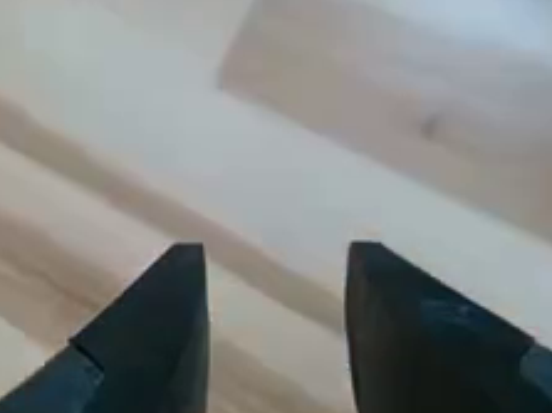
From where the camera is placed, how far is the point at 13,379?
230mm

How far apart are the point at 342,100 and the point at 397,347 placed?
145mm

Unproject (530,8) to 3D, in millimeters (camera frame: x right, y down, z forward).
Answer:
(67, -53, 217)

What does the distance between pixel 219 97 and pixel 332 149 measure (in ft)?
0.118

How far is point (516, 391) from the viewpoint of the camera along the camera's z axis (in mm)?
69

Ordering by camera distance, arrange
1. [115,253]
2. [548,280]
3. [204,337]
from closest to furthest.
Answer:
1. [204,337]
2. [548,280]
3. [115,253]

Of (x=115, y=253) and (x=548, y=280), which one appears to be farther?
(x=115, y=253)

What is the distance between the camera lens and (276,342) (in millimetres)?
218

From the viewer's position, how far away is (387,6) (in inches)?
8.83

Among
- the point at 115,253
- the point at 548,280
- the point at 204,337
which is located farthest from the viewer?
the point at 115,253

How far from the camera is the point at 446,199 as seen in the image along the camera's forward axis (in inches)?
8.46

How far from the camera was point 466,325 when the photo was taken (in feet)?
0.270

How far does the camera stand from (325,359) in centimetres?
21.5

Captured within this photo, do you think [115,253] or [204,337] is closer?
[204,337]

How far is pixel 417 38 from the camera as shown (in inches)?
8.73

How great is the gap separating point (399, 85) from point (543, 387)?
0.158 metres

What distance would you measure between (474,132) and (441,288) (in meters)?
0.131

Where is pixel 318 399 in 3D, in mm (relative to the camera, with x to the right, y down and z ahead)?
(10, 49, 214)

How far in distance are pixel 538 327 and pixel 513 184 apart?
36 mm

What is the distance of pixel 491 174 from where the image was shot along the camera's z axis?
21.4cm

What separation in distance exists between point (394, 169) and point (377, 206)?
11 mm

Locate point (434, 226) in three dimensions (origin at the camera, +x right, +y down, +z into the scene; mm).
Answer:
(40, 5, 215)

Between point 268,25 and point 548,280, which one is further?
point 268,25
